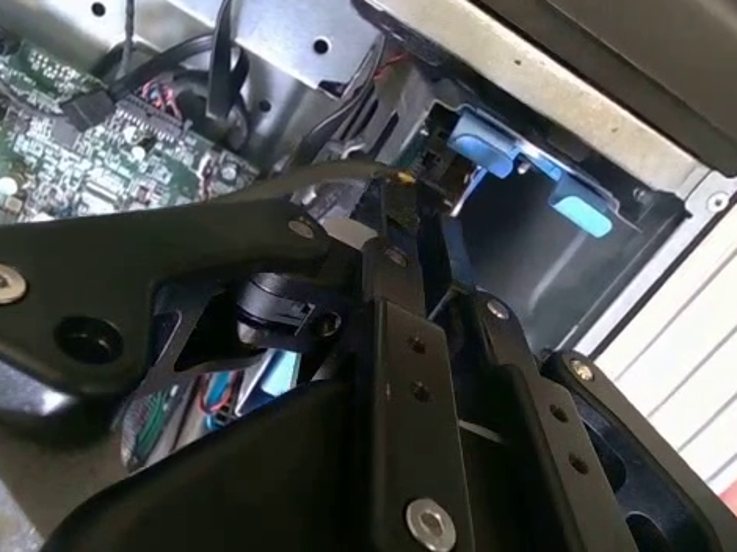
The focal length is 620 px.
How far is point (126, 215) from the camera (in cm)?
8.9
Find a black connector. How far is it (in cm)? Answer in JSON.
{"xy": [90, 108], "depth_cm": 25.6}
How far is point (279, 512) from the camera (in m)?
0.066
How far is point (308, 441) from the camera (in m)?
0.077
